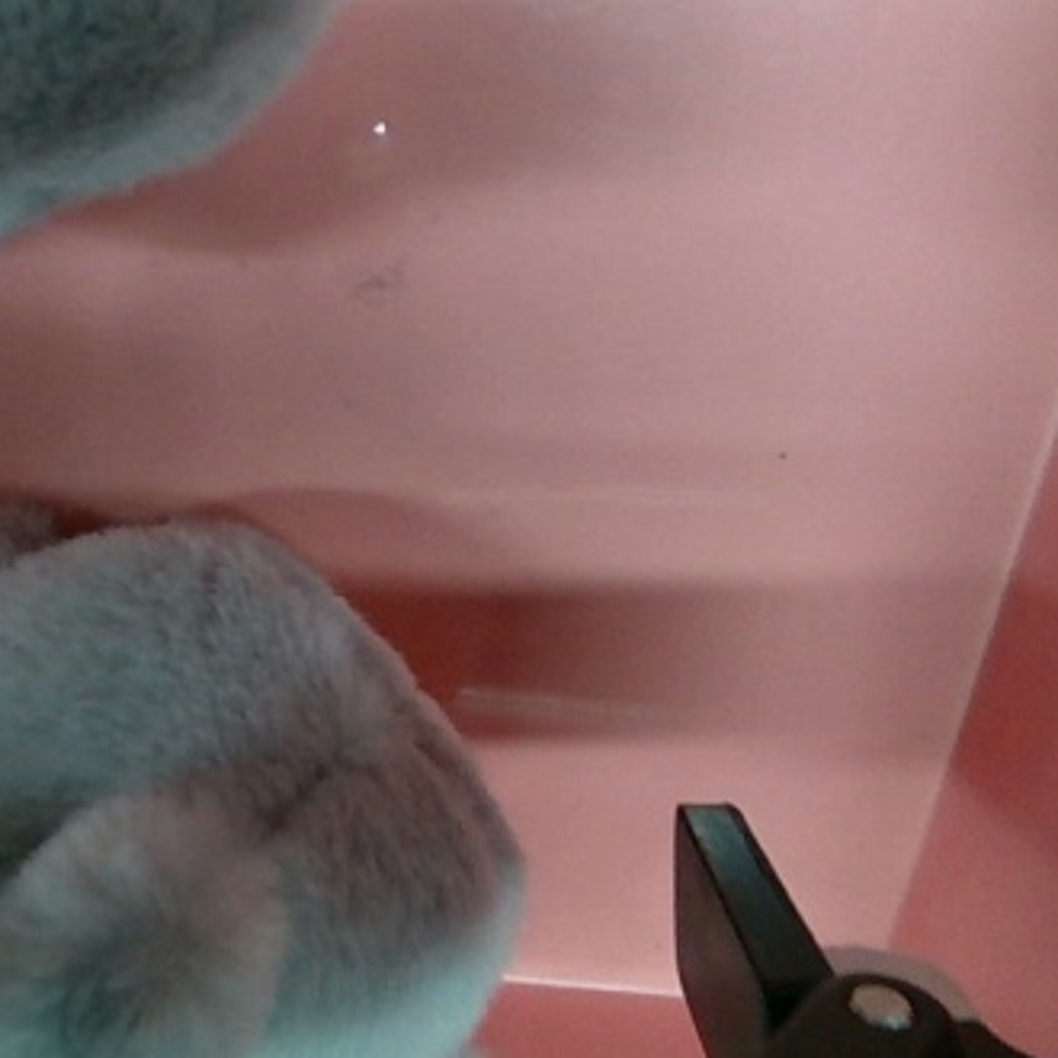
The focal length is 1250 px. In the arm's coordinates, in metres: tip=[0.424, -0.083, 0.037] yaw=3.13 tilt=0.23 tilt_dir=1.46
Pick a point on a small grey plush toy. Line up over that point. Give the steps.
Small grey plush toy: pixel (232, 857)
Where the gripper would land: (310, 831)
Error right in the image ~ -0.005 m
Error up in the image ~ 0.021 m, ignoring height (the point only appears below the landing spot because of the viewpoint)
Image right, in the arm's axes = (cos(yaw), sin(yaw)) = (cos(3.13), sin(3.13)) = (-1.000, 0.012)
Image up, in the arm's axes = (-sin(yaw), cos(yaw)) = (-0.012, -1.000)
Move = error right * image right + error up * image up = -0.005 * (-1.000, 0.012) + 0.021 * (-0.012, -1.000) = (0.005, -0.021) m
New position = tip + move = (0.424, -0.083) + (0.005, -0.021) = (0.429, -0.104) m
Distance to move = sqrt(0.005**2 + (-0.021)**2) = 0.022 m
Lined up before moving (within 0.02 m)? 0.022 >= 0.02, so no
